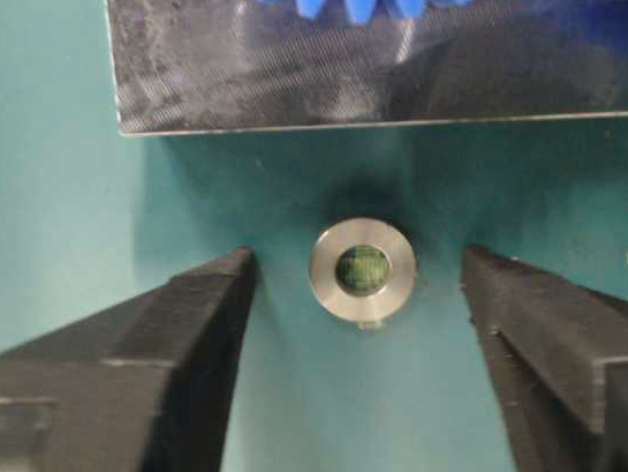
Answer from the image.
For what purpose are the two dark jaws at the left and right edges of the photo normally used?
They are normally used to grasp and hold objects.
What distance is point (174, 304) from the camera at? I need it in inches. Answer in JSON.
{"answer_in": 4.4}
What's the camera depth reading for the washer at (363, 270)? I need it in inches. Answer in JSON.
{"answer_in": 6.6}
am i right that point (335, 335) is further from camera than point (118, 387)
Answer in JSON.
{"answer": true}
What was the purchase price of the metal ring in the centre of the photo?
The price of the metal ring cannot be determined from the photo.
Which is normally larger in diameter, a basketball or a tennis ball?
A basketball is normally larger in diameter than a tennis ball.
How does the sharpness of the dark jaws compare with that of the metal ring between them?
The jaws are blurrier.
